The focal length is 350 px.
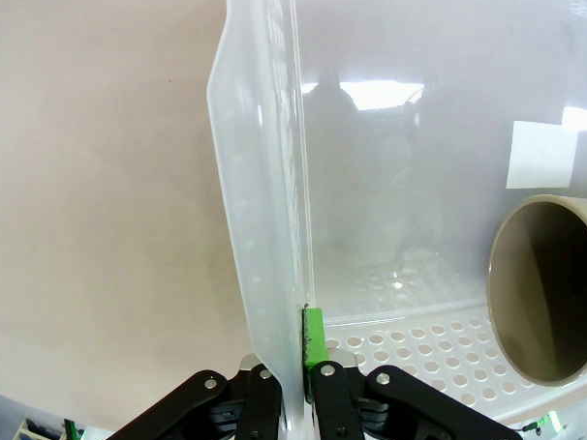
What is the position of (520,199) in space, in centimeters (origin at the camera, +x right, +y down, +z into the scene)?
(13.1, -1.2, 17.2)

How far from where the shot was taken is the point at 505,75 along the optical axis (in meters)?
0.138

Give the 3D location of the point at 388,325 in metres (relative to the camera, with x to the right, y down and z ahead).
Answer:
(0.058, 0.064, 0.201)

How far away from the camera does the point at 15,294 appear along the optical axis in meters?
0.204

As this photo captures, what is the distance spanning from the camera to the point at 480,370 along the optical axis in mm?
164

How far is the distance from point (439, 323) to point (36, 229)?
0.258 metres

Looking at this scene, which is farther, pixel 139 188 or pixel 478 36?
pixel 139 188

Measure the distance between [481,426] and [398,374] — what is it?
31 mm

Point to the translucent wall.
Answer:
(260, 231)

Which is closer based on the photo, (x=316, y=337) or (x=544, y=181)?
(x=316, y=337)

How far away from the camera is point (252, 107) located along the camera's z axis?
0.074 m

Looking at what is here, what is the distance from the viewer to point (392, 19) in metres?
0.130

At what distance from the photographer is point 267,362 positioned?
9.3cm

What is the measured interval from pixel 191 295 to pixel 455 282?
160mm

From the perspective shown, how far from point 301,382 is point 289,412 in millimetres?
11

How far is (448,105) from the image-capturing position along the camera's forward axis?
14.7 centimetres

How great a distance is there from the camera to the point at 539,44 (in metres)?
0.130
